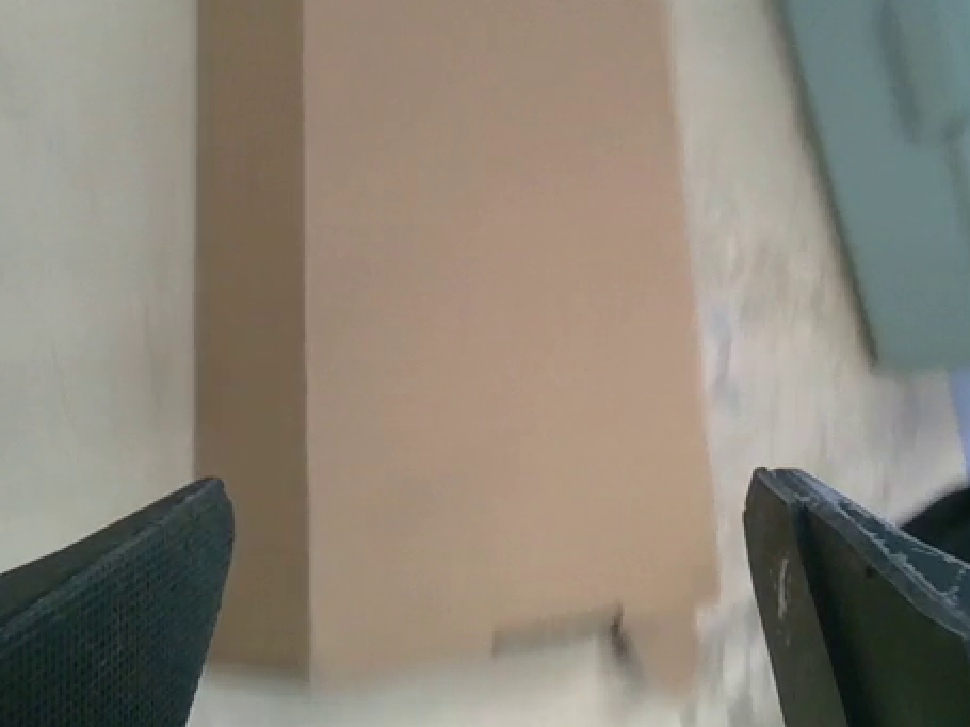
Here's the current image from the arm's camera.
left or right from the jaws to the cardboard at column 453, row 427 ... Left
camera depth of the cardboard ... 269 mm
